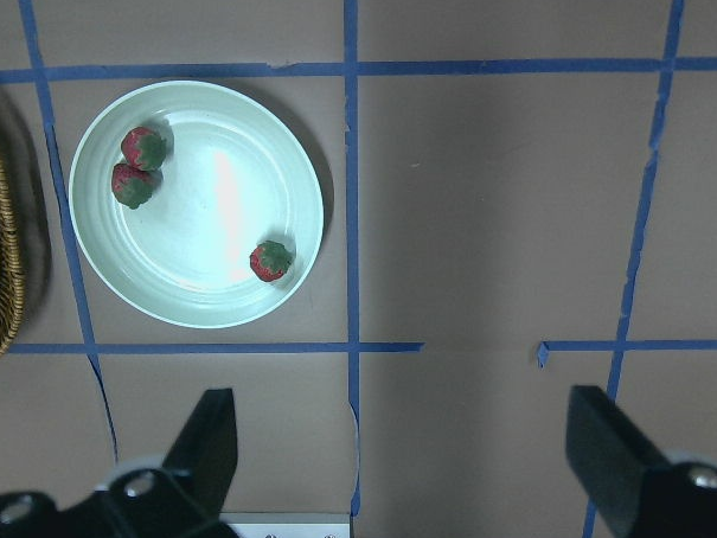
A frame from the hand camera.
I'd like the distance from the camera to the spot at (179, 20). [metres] 0.408 metres from the camera.
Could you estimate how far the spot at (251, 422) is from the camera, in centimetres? Roughly 53.1 centimetres.
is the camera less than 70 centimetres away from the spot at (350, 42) Yes.
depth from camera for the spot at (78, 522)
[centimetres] Around 9.7 centimetres.
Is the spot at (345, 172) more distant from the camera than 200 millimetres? Yes.
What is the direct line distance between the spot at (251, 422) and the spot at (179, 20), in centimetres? They're about 35.4 centimetres apart.
